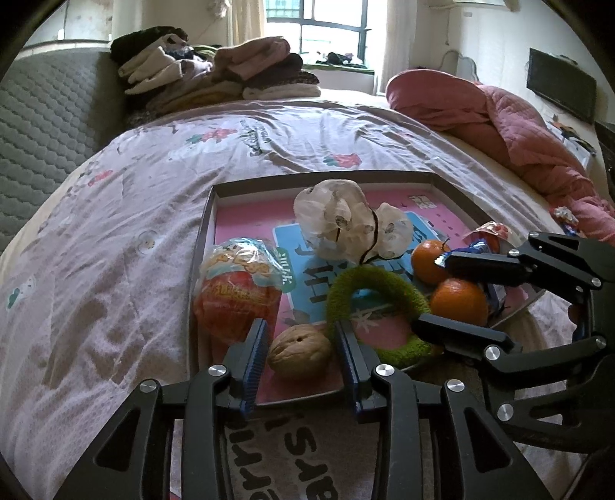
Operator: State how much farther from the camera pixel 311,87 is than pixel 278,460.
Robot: Close to 84.3 centimetres.
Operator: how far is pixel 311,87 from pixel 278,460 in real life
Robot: 129.5 centimetres
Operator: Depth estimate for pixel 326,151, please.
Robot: About 38.5 centimetres.
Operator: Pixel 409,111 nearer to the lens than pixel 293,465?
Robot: No
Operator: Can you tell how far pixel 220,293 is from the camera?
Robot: Pixel 220,293 sits about 11.7 centimetres away.
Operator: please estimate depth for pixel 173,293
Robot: 17.1 centimetres, roughly.
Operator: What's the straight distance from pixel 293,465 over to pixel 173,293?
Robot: 15.2 centimetres or so.
